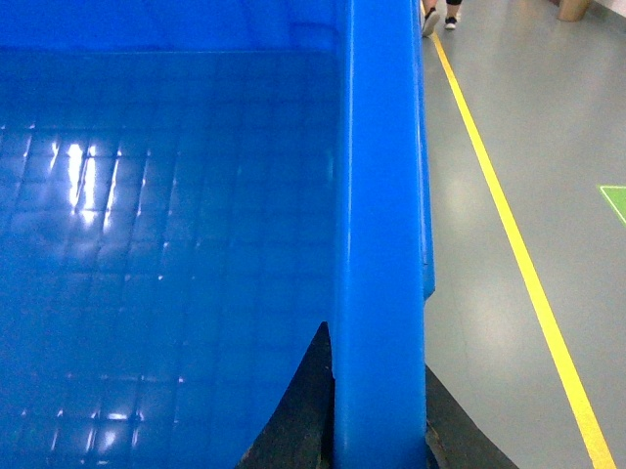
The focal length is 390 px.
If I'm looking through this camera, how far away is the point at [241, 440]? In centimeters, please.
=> 21.8 centimetres
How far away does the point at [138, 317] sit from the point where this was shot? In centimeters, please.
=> 23.1 centimetres
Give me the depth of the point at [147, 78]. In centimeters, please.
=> 28.2 centimetres
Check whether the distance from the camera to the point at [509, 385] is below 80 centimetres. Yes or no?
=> No
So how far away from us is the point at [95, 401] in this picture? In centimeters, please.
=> 22.6 centimetres
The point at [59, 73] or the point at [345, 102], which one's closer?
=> The point at [345, 102]
